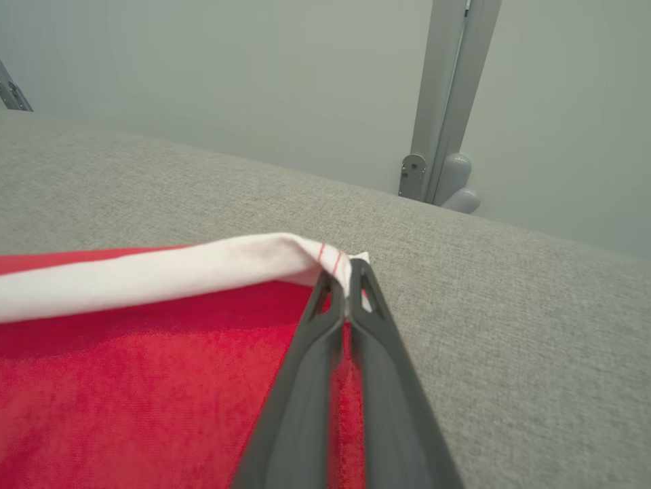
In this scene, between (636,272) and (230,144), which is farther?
(230,144)

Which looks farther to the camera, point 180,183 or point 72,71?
point 72,71

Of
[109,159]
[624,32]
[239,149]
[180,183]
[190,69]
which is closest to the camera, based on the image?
[180,183]

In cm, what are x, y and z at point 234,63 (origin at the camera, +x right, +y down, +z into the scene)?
(-13.5, -27.1, 50.0)

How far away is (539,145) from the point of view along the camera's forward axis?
0.415 m

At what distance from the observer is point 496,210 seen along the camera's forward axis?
0.498 meters

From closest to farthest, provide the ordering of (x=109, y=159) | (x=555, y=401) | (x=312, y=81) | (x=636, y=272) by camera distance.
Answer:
(x=555, y=401), (x=636, y=272), (x=109, y=159), (x=312, y=81)

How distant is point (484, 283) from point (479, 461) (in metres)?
0.087

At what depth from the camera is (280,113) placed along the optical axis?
0.525 meters

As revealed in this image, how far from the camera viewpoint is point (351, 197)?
23.0 cm

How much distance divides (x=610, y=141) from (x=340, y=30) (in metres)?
0.351

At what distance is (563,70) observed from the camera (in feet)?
1.167

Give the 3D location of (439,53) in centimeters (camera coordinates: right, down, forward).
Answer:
(13.7, -22.9, 39.3)

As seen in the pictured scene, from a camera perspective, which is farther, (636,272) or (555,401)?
(636,272)

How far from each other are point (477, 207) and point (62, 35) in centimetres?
78.4

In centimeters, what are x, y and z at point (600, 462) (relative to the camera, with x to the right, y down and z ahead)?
(9.6, 7.6, 11.1)

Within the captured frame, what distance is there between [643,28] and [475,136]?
18.9cm

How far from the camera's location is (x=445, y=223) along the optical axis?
0.212m

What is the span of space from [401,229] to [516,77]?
309 millimetres

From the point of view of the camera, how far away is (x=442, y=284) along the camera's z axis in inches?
6.75

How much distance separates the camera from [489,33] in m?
0.363

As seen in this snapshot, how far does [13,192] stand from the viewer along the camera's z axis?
0.740ft

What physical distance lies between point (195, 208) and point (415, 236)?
13.9 centimetres
